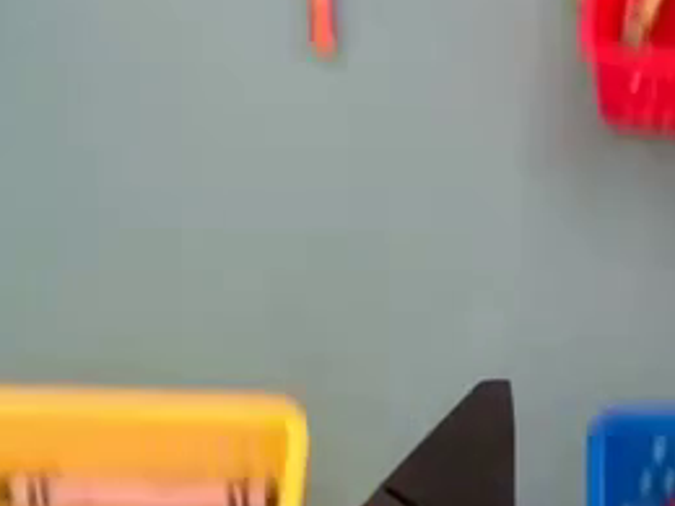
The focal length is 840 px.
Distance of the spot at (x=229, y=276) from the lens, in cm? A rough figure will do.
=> ~31 centimetres
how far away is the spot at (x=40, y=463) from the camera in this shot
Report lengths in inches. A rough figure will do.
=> ~10 inches
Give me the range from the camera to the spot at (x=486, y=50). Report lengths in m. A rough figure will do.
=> ~0.33 metres
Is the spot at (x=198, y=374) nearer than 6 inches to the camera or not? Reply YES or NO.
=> NO
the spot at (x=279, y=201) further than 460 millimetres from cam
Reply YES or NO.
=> NO
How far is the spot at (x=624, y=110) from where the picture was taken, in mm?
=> ~296 millimetres
